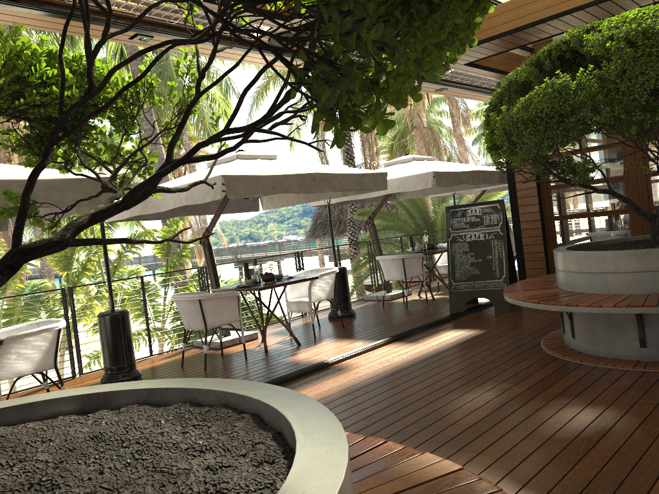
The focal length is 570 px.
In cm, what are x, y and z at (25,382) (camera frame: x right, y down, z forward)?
(-875, 421, 1642)

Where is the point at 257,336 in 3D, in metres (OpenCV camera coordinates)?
(-0.92, 1.27, 7.25)

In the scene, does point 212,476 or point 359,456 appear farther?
point 359,456

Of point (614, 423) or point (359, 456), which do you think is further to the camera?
point (614, 423)

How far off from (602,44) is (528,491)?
9.76 feet

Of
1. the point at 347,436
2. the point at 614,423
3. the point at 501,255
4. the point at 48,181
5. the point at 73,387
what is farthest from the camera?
the point at 501,255

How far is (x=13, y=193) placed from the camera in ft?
6.62

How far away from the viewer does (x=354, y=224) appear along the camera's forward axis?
16371 mm

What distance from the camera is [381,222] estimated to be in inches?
624

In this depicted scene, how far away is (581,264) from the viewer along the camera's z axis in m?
4.61

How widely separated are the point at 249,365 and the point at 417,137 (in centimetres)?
1487

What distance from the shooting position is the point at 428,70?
93 cm

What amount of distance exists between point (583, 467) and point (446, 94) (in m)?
6.24

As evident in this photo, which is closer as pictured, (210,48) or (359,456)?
(359,456)

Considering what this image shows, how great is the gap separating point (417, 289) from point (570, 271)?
18.4 ft

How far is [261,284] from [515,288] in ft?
8.97

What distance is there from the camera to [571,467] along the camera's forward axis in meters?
2.75

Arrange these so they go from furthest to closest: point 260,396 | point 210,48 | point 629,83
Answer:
1. point 210,48
2. point 629,83
3. point 260,396

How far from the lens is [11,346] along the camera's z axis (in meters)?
4.45

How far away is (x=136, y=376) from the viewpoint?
5.67 metres

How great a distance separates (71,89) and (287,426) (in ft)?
5.74

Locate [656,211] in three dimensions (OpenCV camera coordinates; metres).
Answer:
(2.67, -0.20, 4.66)

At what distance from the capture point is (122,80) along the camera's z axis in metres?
2.26
